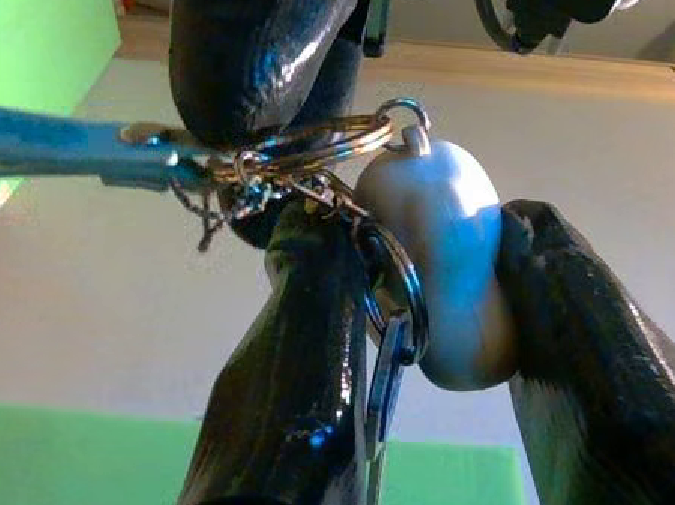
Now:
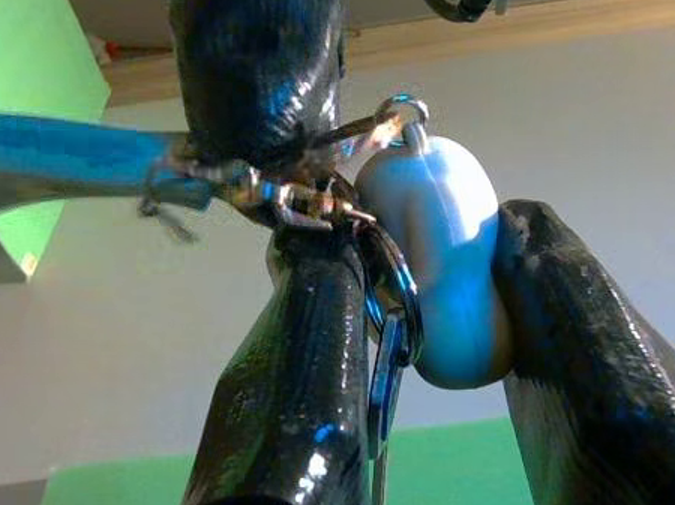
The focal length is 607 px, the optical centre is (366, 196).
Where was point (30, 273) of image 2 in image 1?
[1, 203]
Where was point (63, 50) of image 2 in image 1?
out of view
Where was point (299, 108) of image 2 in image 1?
moved
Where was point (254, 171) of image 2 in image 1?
moved
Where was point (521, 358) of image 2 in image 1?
on the gripper
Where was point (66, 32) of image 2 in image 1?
out of view
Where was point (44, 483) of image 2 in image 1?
out of view
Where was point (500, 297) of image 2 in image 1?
on the gripper
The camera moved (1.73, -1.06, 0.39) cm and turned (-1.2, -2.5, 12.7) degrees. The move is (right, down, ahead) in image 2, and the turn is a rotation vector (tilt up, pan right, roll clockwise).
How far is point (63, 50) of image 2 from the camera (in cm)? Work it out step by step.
Match in image 1: out of view, so can't triangulate
Estimated depth: about 89.9 cm
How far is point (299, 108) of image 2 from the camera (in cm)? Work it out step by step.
Match in image 1: it moved, so can't triangulate
Estimated depth: about 8.5 cm
